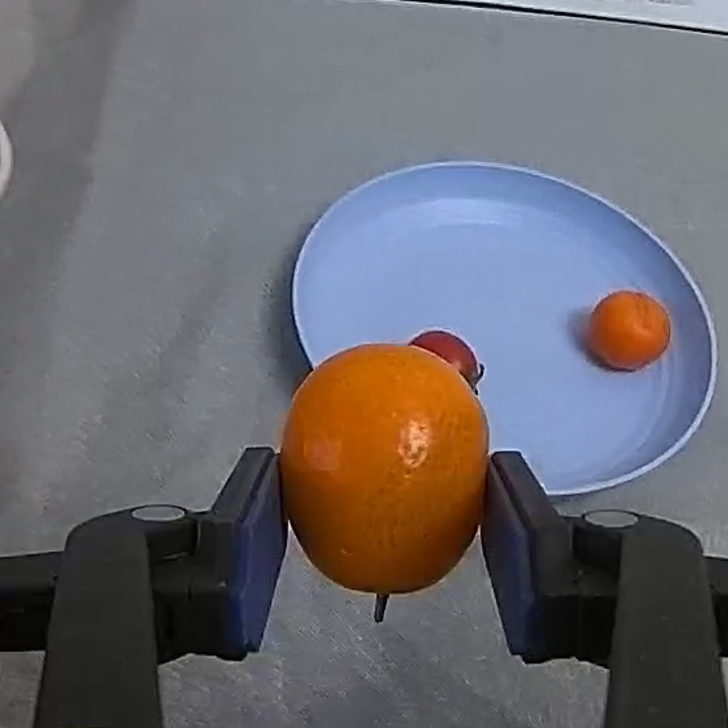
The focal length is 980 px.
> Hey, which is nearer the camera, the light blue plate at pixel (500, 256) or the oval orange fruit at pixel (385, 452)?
Pretty sure it's the oval orange fruit.
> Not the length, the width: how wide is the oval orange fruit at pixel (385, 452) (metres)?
roughly 0.029 metres
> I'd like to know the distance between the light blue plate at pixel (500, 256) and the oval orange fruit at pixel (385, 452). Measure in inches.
Approximately 13.9 inches.
